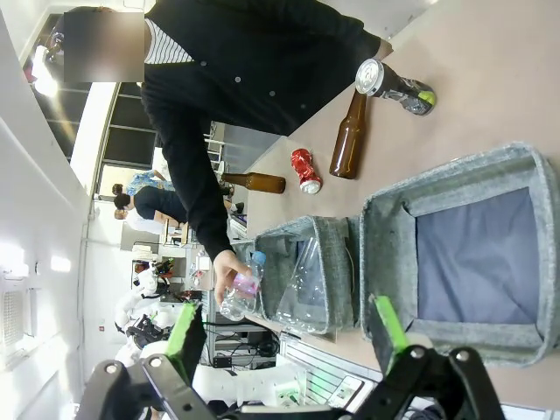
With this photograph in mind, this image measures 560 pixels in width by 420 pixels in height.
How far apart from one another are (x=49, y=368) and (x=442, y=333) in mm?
4136

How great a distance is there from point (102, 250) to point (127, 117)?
8.194 ft

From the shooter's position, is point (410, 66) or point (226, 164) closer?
point (410, 66)

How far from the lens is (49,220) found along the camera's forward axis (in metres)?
3.093

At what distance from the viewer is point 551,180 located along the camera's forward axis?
22.0 centimetres

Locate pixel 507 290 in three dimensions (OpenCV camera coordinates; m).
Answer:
(0.276, 0.089, 0.306)

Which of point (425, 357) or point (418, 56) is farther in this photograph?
point (418, 56)

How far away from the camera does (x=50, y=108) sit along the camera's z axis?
4.185 metres

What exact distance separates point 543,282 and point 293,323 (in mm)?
502

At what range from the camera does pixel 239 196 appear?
13.944ft

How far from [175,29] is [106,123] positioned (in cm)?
543.6

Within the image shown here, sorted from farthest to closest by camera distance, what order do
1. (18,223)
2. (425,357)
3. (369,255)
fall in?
(18,223) → (369,255) → (425,357)

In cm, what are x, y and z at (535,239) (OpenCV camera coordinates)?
(29.2, 2.6, 27.8)

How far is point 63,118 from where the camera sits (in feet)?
14.556

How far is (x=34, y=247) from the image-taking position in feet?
8.776

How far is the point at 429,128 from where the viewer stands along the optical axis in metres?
0.456

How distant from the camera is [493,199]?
0.340m

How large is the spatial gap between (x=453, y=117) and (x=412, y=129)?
89mm

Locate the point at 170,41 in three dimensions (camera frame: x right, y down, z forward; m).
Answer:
(-0.255, -0.405, 0.621)

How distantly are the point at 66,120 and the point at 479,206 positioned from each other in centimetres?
598.4

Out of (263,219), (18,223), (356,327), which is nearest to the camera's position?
(356,327)

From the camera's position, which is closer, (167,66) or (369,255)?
(369,255)

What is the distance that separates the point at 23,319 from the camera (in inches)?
89.23
